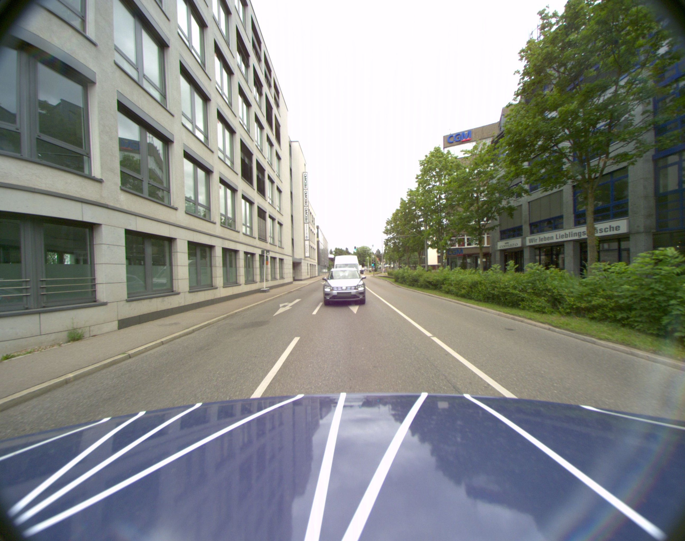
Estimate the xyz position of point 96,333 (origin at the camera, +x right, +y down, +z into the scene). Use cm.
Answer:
(-608, 148, 592)

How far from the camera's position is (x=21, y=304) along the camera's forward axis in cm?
492

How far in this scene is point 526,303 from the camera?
7.46m

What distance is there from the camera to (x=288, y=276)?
26063 mm

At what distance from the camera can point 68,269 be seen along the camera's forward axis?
18.5 feet

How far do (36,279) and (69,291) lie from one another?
600 mm

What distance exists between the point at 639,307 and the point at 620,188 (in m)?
18.8

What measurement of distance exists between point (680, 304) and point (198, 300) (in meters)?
13.2

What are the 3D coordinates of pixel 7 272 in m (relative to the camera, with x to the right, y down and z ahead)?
(-6.74, -0.01, 4.82)

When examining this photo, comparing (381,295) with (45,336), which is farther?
(381,295)

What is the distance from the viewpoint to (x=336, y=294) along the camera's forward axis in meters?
9.77

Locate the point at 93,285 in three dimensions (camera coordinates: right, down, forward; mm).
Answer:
(-6266, 311, 6012)

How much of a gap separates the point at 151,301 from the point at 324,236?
70516mm

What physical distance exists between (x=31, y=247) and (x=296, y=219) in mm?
31425

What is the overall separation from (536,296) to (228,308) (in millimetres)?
11573

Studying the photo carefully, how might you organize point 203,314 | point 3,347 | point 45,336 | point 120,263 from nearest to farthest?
1. point 3,347
2. point 45,336
3. point 120,263
4. point 203,314

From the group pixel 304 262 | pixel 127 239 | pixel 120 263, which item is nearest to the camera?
pixel 120 263

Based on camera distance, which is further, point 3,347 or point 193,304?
point 193,304

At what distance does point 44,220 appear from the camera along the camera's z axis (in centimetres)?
508

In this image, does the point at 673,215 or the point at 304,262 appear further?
the point at 304,262

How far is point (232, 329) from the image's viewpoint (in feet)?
23.9

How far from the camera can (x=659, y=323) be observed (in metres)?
4.27

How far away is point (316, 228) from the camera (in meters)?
54.9
